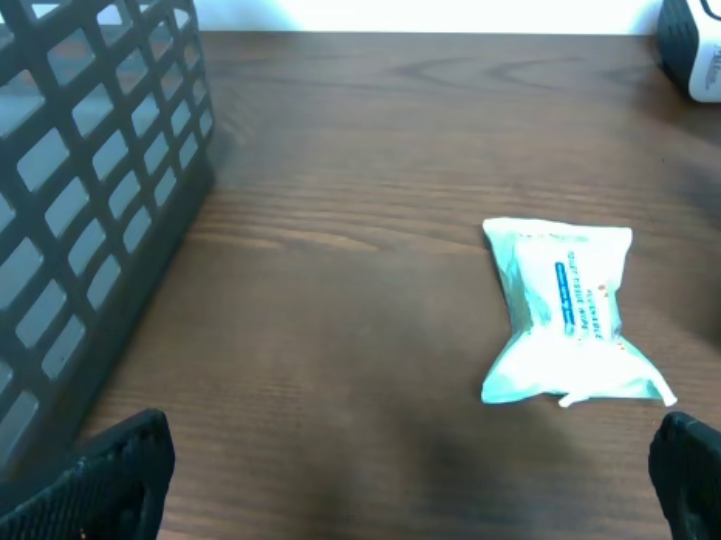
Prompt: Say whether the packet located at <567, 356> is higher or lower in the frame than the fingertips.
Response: higher

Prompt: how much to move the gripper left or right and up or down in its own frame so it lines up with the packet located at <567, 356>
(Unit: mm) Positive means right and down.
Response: [71, 62]

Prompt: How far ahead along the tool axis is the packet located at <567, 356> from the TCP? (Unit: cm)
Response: 11

